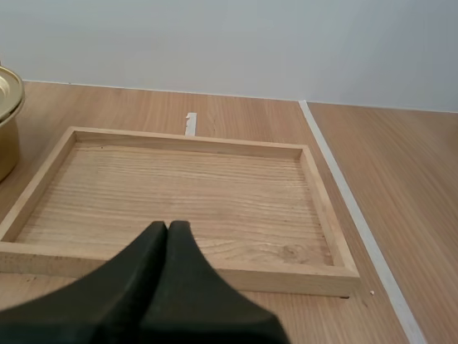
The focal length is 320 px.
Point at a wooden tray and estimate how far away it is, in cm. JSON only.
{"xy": [252, 199], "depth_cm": 30.0}
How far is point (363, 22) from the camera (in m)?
0.419
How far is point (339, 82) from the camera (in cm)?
47.1
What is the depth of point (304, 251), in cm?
25.6
